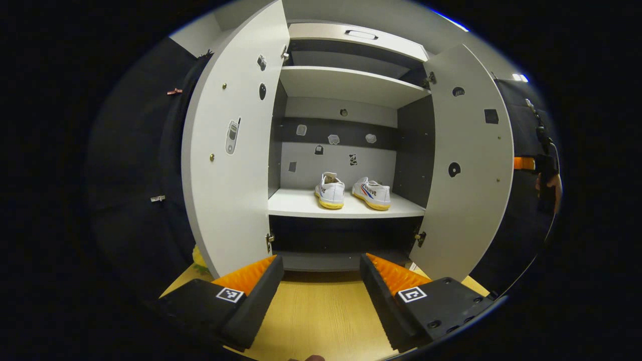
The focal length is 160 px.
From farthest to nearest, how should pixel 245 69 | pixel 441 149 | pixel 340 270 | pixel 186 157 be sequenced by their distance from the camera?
pixel 340 270 > pixel 441 149 > pixel 245 69 > pixel 186 157

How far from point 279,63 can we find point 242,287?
476 millimetres

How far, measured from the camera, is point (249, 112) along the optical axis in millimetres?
216

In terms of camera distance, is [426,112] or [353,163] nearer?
[426,112]

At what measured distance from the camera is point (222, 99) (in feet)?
0.44

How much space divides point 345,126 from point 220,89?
0.55 m

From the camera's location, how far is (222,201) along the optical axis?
172 mm

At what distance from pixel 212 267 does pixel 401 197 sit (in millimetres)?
619

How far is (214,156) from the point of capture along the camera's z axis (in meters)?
0.15

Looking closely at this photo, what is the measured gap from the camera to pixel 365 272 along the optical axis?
0.12 m

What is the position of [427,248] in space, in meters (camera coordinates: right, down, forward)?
(0.306, 0.218, 0.348)

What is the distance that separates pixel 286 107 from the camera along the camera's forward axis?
579mm

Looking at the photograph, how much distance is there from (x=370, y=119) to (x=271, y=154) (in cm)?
44.7

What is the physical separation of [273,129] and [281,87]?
18.5cm

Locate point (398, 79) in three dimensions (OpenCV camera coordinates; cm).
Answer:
(35.9, -53.7, 52.5)

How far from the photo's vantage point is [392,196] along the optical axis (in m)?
0.58

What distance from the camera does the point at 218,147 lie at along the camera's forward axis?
0.15 m

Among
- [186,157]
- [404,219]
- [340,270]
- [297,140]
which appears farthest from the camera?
[297,140]

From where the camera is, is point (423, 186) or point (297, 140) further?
point (297, 140)

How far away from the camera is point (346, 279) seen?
46.7 cm

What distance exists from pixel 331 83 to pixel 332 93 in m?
0.08

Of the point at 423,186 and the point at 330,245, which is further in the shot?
the point at 330,245

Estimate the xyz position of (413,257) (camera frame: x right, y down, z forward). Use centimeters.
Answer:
(29.8, 27.3, 39.6)
